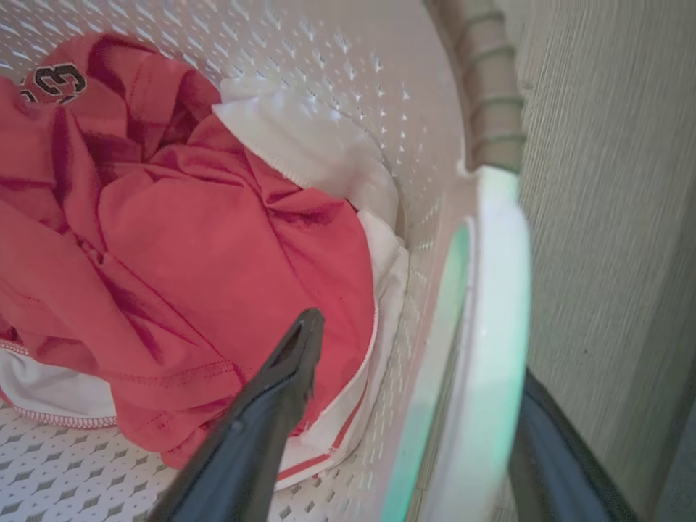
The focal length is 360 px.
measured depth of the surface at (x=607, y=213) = 8.0 inches
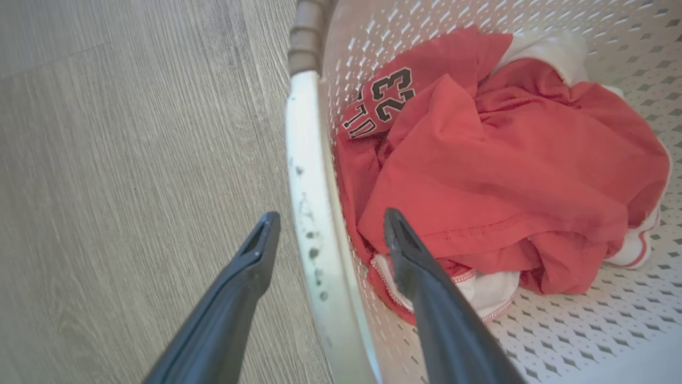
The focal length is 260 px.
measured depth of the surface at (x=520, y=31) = 7.2 inches
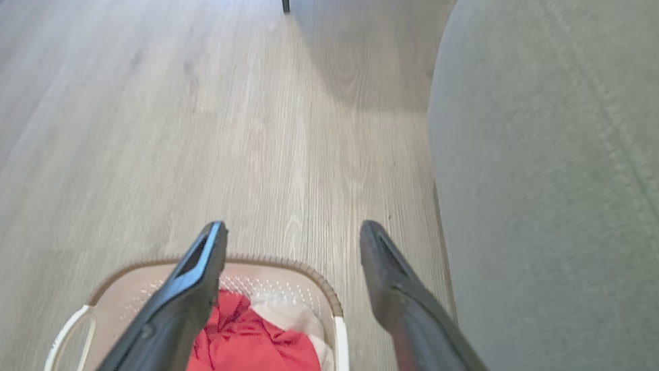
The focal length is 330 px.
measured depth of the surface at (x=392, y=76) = 27.6 inches
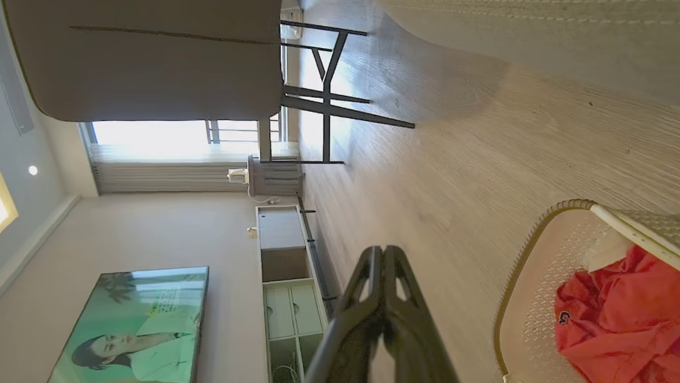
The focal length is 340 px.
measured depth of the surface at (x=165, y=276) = 110.0 inches
